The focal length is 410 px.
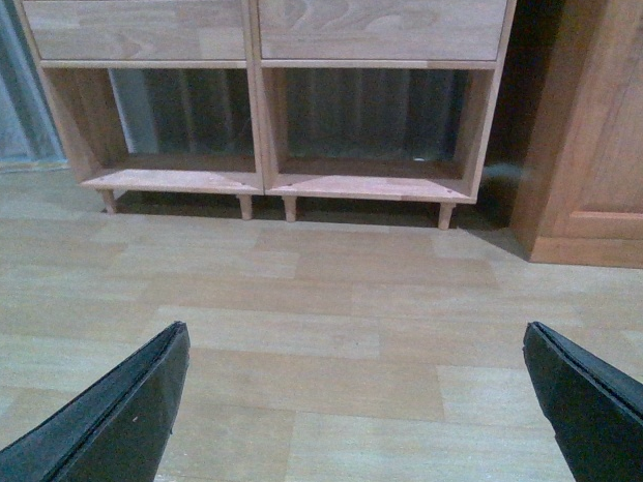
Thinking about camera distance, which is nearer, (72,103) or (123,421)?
(123,421)

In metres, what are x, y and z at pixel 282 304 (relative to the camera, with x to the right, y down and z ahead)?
(-0.087, 0.141, 0.914)

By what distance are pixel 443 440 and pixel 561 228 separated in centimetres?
63.6

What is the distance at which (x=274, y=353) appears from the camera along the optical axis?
2.603ft

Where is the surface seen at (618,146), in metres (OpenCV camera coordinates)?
(0.641, -0.205, 0.885)

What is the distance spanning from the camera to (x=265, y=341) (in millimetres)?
820

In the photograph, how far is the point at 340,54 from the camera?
3.213 ft

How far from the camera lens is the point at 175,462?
0.603 m

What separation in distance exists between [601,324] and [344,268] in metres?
0.567

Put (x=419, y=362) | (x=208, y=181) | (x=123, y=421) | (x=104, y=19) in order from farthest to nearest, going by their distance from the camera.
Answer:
(x=208, y=181), (x=104, y=19), (x=419, y=362), (x=123, y=421)

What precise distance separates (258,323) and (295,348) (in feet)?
0.354

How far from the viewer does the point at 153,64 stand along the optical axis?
1.032 m

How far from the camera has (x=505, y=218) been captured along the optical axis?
3.873 feet

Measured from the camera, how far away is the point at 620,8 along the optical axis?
30.32 inches

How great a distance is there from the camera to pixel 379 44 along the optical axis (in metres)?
0.958

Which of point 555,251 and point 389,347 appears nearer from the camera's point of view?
point 389,347

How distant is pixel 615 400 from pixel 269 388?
2.312ft

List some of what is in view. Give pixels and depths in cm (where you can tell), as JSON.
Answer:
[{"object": "bottom cubbies", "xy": [368, 121]}, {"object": "wooden cabinet", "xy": [593, 125], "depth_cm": 87.4}]
